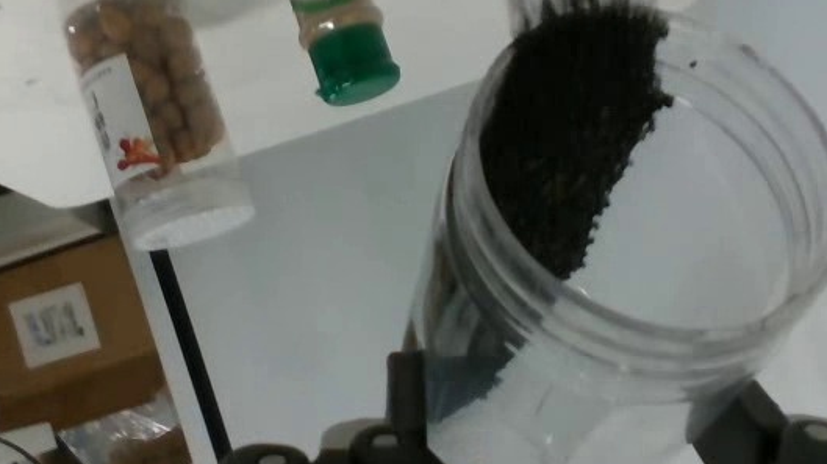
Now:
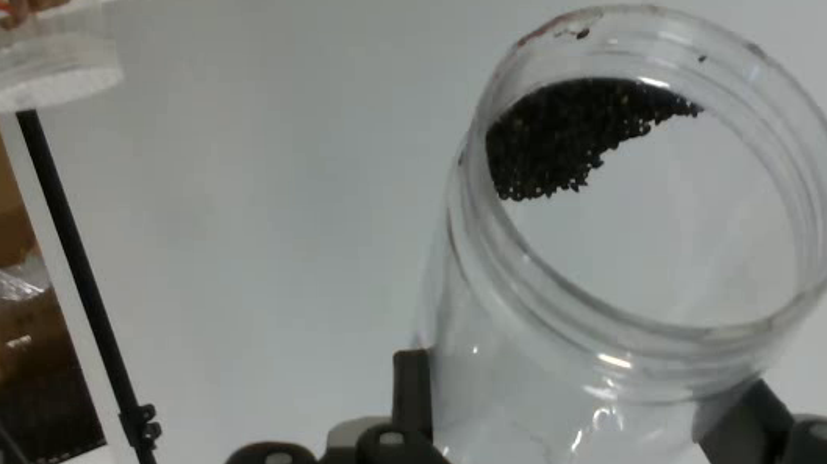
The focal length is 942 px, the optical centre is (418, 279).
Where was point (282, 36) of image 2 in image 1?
[388, 180]
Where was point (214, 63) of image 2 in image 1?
[327, 208]
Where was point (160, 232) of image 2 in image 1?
[277, 366]
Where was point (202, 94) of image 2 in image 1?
[316, 237]
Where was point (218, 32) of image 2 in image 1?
[330, 180]
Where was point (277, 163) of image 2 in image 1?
[386, 297]
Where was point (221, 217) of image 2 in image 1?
[334, 351]
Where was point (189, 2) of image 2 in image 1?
[304, 155]
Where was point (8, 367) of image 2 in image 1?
out of view
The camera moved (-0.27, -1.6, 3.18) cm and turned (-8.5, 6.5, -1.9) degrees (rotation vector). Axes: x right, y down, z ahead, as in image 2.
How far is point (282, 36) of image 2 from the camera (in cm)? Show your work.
Same point in image 1: (388, 180)
Lens distortion: small
Corrected for the turn = (388, 180) rotated by (8.5, -6.5, 1.9) degrees = (283, 31)
Shift in y = 31 - 36 = -5 px, too small to triangulate
Depth ~ 101.9 cm
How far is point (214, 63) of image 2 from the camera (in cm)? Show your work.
Same point in image 1: (327, 208)
Lens distortion: small
Corrected for the turn = (327, 208) rotated by (8.5, -6.5, 1.9) degrees = (219, 57)
Shift in y = 57 - 63 = -6 px, too small to triangulate
Depth ~ 102.4 cm
